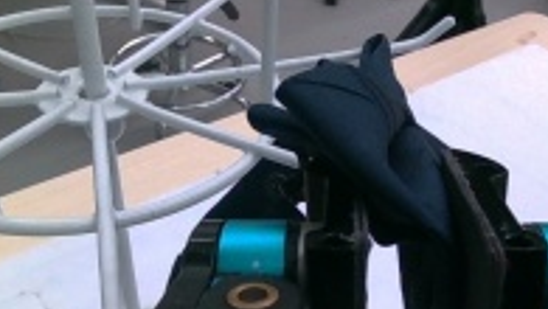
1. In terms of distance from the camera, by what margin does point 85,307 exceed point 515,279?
27.6 cm
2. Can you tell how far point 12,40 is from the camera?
177.3 cm
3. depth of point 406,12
209.2 cm
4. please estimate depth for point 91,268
37.7 cm
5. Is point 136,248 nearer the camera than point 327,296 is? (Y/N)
N
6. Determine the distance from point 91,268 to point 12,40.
156.7 cm
